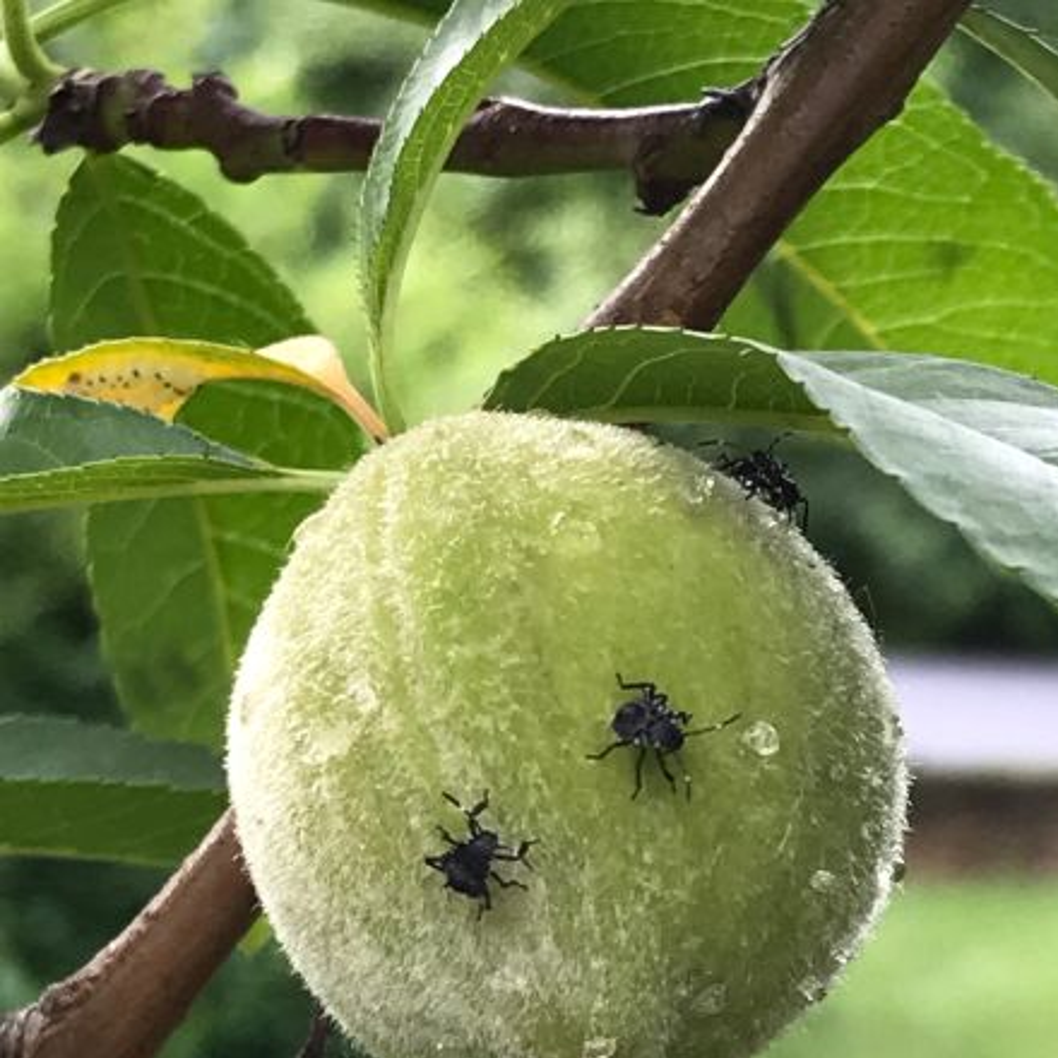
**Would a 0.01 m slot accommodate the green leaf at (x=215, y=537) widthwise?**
no

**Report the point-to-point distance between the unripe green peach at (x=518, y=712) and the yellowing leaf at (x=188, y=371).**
approx. 0.049 m

